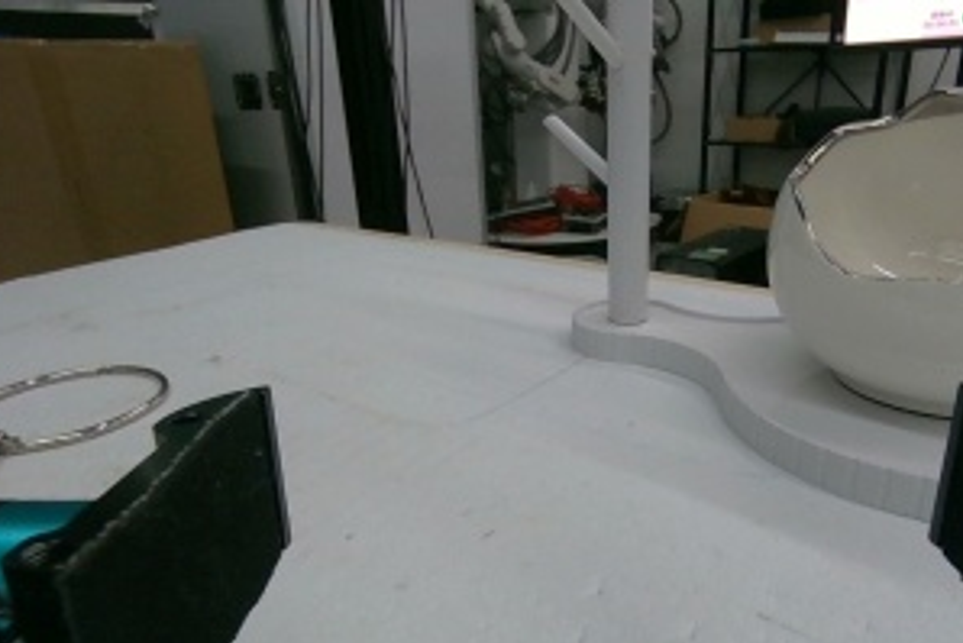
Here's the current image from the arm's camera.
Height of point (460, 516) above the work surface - 0 millimetres
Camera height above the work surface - 133 millimetres
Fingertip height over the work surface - 80 millimetres
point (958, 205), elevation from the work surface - 72 millimetres
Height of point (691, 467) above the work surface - 0 millimetres
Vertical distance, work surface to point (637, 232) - 56 millimetres
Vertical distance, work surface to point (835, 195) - 77 millimetres
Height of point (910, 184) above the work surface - 80 millimetres
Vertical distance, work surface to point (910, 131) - 101 millimetres
